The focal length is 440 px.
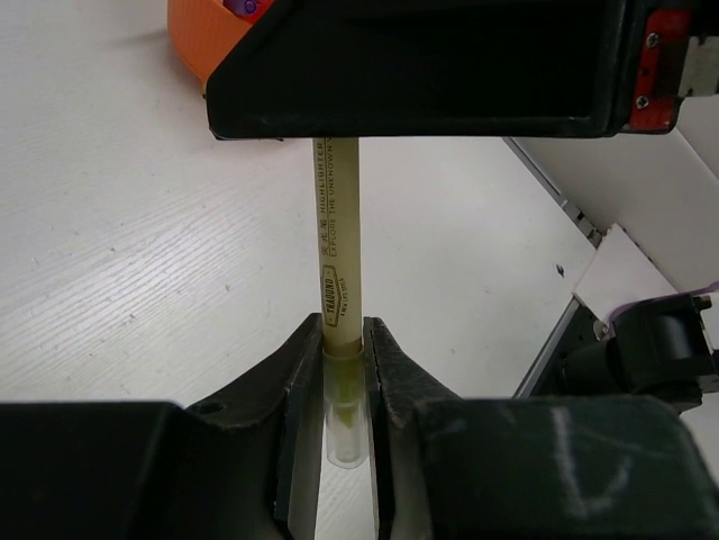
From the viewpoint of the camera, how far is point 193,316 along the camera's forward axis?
12.31 inches

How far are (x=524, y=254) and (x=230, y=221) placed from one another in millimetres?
337

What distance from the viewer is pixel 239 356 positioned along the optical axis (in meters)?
0.316

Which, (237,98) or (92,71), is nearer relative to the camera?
(237,98)

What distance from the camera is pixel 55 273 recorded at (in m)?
0.282

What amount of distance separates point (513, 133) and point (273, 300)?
0.284 metres

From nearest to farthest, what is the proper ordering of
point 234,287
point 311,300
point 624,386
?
point 234,287 → point 311,300 → point 624,386

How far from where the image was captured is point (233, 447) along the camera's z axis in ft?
0.150

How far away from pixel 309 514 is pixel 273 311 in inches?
10.00

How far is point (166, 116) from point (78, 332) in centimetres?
19.5

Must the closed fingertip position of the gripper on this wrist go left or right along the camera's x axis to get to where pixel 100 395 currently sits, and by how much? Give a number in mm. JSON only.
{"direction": "left", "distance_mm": 155}

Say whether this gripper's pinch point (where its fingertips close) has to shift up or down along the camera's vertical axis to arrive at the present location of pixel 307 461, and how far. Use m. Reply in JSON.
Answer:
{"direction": "down", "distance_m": 0.022}

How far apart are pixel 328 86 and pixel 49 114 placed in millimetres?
334

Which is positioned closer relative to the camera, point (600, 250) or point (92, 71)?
point (92, 71)

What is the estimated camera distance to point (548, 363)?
17.81 inches

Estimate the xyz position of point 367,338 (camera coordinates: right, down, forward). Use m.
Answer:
(0.001, 0.017, 0.120)

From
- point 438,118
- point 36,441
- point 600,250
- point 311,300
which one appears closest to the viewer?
point 36,441

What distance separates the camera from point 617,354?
397mm

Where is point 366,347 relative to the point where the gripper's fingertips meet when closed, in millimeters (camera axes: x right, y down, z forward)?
(7, 2, -34)

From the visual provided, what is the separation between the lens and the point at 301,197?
0.400 metres

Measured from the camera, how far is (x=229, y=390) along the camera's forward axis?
0.084m

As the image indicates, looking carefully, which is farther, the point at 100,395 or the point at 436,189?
the point at 436,189

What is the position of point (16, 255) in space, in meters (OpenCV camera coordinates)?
(-0.220, -0.013, 0.276)

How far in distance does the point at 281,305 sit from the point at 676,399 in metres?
0.319

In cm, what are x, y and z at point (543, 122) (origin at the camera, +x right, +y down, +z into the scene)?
(3.3, -2.8, 8.1)

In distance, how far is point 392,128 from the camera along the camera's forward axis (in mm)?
90

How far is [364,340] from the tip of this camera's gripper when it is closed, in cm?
2.8
